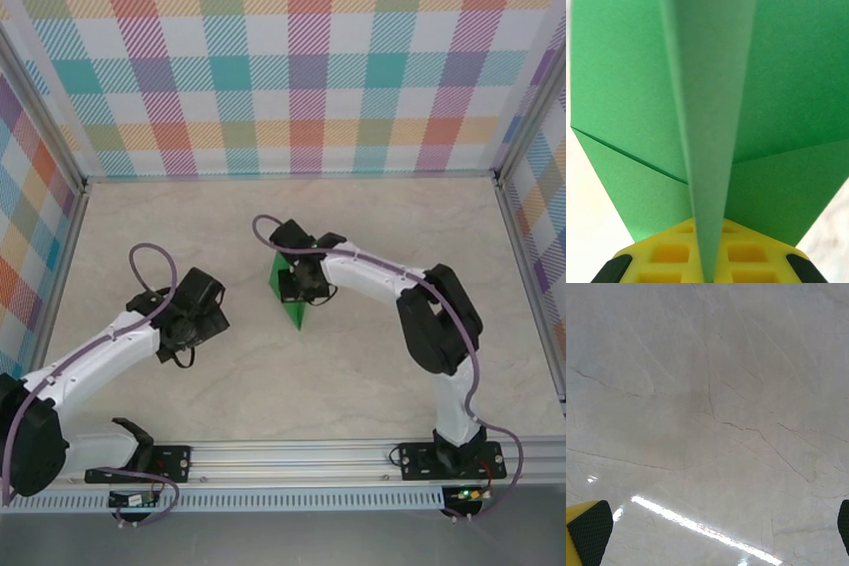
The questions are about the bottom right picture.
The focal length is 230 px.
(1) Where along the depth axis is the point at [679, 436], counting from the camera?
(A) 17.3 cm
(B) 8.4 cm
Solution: A
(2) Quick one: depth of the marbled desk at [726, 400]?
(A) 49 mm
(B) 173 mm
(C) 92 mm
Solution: B
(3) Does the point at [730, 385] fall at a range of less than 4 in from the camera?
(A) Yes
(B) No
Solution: B
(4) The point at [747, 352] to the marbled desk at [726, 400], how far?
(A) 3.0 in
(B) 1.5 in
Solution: B
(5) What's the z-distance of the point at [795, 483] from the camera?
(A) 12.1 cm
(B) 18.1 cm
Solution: B
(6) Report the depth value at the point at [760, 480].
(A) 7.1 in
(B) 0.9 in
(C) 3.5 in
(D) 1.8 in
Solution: A
